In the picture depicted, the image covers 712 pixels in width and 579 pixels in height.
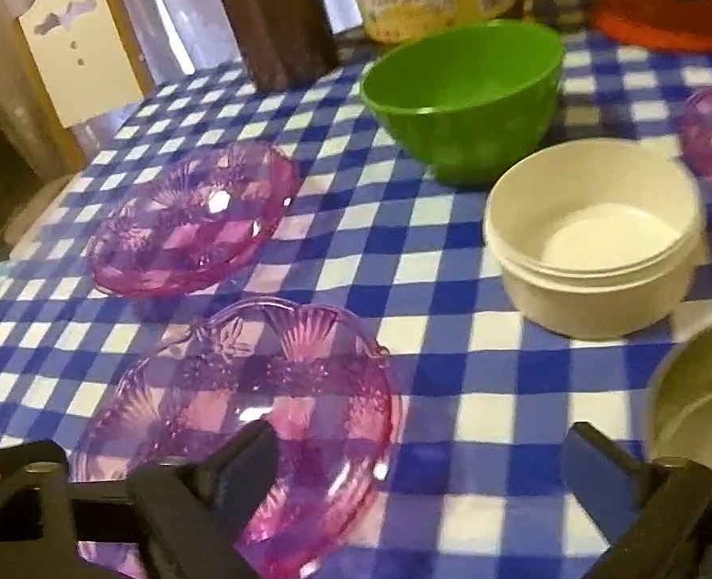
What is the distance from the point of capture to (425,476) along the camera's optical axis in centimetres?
26.6

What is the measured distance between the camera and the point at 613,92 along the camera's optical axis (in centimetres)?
44.8

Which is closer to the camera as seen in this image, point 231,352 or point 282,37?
point 231,352

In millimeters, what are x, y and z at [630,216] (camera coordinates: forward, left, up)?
(332, -163, 44)

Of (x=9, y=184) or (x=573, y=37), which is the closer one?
(x=573, y=37)

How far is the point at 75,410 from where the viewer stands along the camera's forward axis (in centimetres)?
37.6

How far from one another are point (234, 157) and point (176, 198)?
6.7 centimetres

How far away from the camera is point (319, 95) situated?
0.61 m

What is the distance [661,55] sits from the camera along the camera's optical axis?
46.9cm

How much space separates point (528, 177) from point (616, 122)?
145 mm

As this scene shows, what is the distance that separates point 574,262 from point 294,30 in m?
0.44

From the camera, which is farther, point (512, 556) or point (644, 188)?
point (644, 188)

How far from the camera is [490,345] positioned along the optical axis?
1.009 ft

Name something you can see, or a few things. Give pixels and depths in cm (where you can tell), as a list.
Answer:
- brown canister [273, 6]: 59.6 cm
- green bowl [465, 95]
- white chair [80, 55]: 140.4 cm
- white bowl [598, 231]: 33.7 cm

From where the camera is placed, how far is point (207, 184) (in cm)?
53.5

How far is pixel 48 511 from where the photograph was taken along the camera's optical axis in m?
0.07

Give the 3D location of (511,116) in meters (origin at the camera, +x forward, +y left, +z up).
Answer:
(0.354, -0.095, 0.108)

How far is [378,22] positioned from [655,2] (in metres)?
0.26
